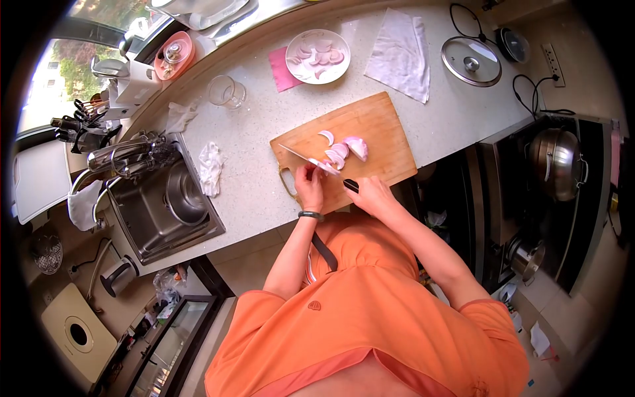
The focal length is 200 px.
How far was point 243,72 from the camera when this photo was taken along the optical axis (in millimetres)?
504

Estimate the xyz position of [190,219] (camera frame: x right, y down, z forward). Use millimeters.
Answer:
(-562, 119, 724)

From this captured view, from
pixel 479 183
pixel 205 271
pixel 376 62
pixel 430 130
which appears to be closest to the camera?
pixel 376 62

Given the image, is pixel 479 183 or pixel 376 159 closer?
pixel 376 159

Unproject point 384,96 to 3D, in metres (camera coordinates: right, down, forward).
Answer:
(0.166, -0.261, 0.503)

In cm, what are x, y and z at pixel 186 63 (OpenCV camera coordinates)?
(-39.2, -36.4, 39.6)

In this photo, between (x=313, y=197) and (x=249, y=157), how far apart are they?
0.24 metres

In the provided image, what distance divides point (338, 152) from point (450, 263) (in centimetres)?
38.4

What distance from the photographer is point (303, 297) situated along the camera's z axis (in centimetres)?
28.7

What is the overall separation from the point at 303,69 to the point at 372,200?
39.1cm

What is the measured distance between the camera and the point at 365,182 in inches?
17.38

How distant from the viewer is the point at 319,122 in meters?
0.52

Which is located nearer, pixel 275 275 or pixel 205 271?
pixel 275 275

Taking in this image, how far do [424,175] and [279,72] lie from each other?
981 millimetres

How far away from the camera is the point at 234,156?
56.4cm

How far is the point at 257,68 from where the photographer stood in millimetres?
499

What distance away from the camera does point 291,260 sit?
1.403ft

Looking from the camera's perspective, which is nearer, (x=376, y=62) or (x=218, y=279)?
(x=376, y=62)

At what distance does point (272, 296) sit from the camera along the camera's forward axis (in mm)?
335

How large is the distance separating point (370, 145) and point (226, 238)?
1.819 ft

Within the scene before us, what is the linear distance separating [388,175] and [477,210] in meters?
0.50

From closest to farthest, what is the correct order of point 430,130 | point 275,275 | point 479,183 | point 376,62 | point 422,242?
point 422,242
point 275,275
point 376,62
point 430,130
point 479,183

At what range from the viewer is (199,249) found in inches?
25.75
